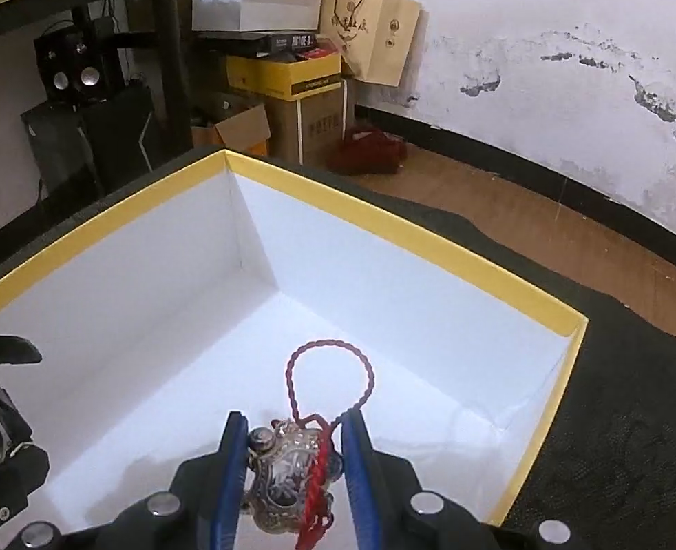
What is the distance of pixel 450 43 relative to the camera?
1274 millimetres

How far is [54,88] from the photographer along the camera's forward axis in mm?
795

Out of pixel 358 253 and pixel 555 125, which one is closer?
pixel 358 253

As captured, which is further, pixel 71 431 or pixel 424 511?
pixel 71 431

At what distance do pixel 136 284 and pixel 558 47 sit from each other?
4.583 feet

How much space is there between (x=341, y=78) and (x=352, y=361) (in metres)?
1.181

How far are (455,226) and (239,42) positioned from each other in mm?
879

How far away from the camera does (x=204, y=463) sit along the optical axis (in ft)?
0.287

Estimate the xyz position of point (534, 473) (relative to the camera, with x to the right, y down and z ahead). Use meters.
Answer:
(0.126, 0.118, 0.221)

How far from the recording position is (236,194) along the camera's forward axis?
0.930ft

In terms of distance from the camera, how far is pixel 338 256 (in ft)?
0.835

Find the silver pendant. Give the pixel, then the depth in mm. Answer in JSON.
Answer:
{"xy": [283, 480], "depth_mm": 108}

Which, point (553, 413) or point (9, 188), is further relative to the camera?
point (9, 188)

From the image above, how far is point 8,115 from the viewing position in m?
0.843

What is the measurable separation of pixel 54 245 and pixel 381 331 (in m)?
0.203

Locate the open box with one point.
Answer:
[533,420]

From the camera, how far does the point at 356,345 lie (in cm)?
28.1

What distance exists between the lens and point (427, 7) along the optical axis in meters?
1.234

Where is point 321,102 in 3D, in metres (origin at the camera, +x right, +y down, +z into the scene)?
(-0.041, -0.543, 1.250)
